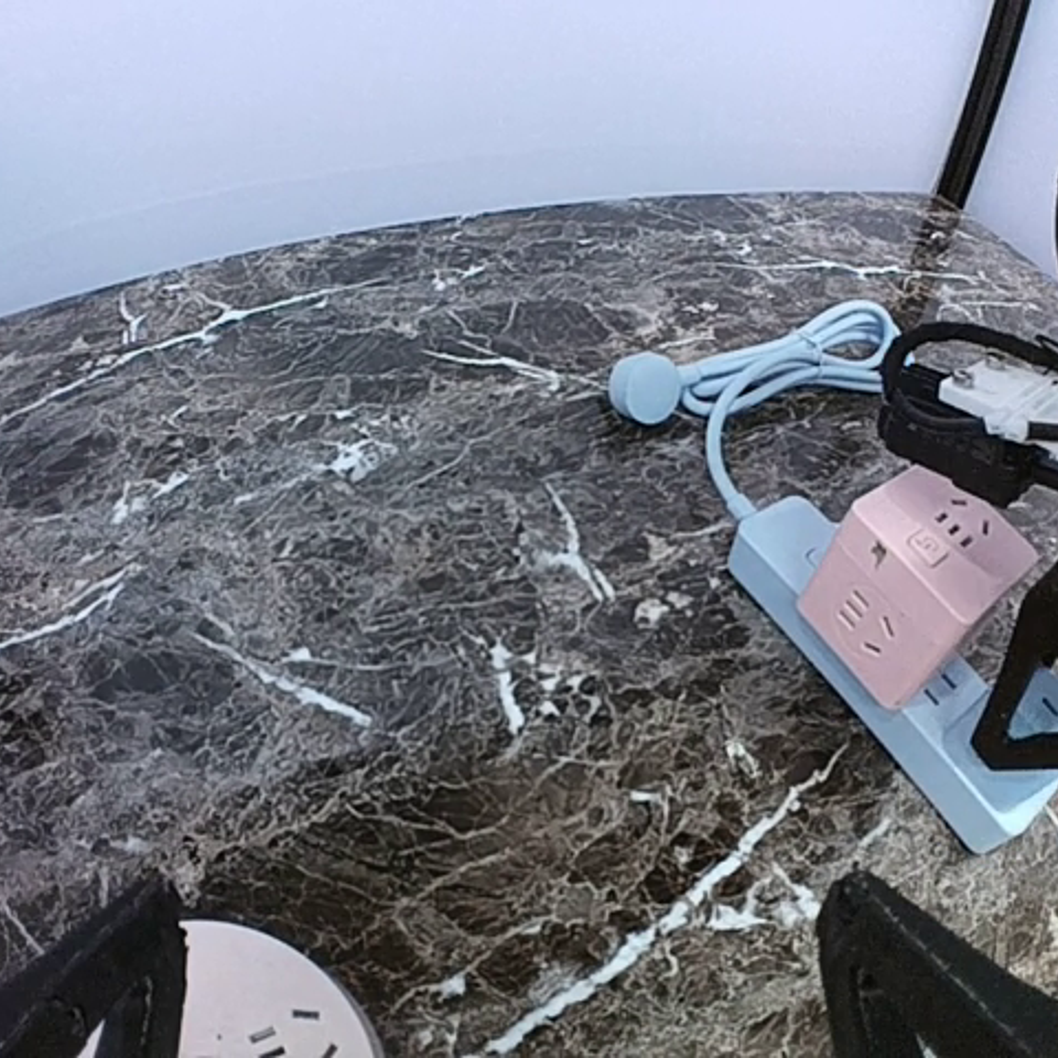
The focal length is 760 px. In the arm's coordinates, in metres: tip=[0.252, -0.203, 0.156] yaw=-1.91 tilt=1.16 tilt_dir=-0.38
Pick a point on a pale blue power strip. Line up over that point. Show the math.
Pale blue power strip: pixel (986, 805)
Going straight down, the gripper lands at: (477, 1026)
Offset right in the picture: about 0.184 m
Offset up in the picture: about 0.053 m
Picture right, in the arm's axes = (cos(yaw), sin(yaw)) = (cos(-1.91), sin(-1.91)) = (-0.333, -0.943)
Picture up, in the arm's axes = (-sin(yaw), cos(yaw)) = (0.943, -0.333)
Move = offset right * picture right + offset up * picture up = 0.184 * (-0.333, -0.943) + 0.053 * (0.943, -0.333) = (-0.011, -0.191) m
Goal = tip + move = (0.252, -0.203) + (-0.011, -0.191) = (0.241, -0.394) m
Distance to move = sqrt((-0.011)^2 + (-0.191)^2) = 0.191 m
Lined up before moving (within 0.02 m)? 0.191 >= 0.02, so no
